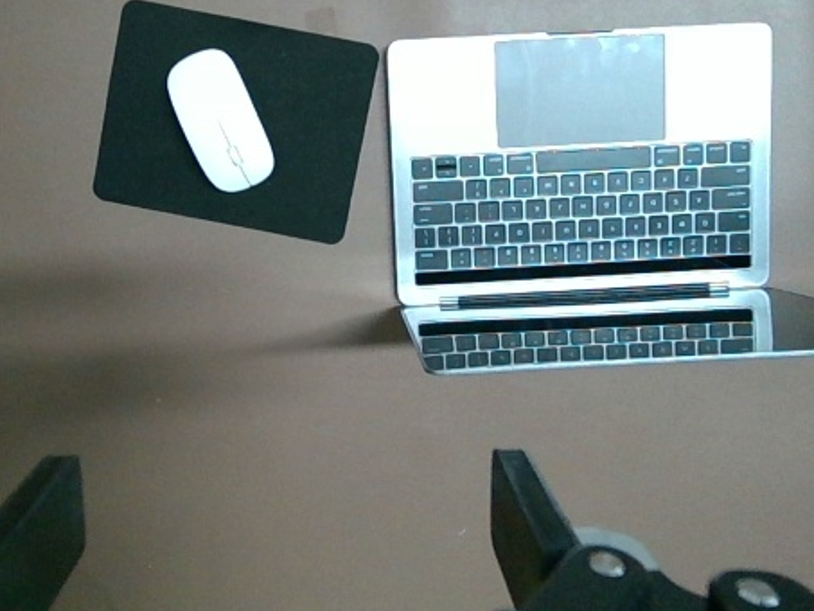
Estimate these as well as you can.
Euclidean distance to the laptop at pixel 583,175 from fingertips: 45 cm
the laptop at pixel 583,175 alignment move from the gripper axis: right by 21 cm, then up by 5 cm
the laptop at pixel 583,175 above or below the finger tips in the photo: above
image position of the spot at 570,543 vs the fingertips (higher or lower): lower
